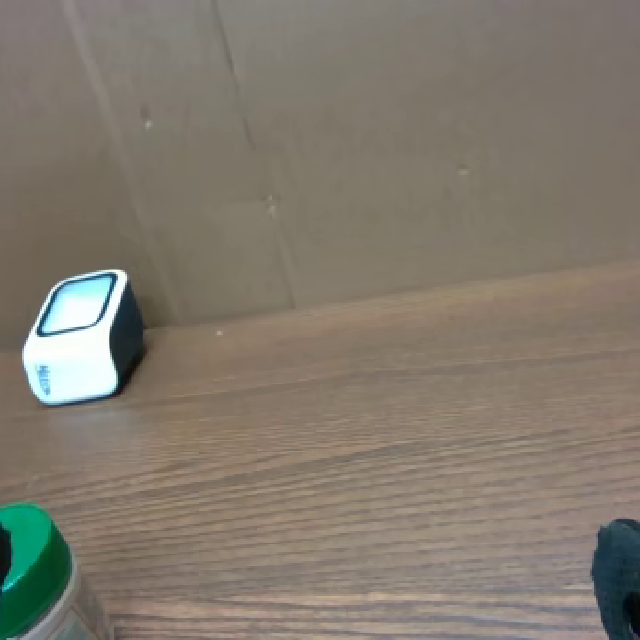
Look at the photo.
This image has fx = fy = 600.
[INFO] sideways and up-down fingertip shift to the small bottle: 112 mm to the left / 151 mm down
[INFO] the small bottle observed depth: 256 mm
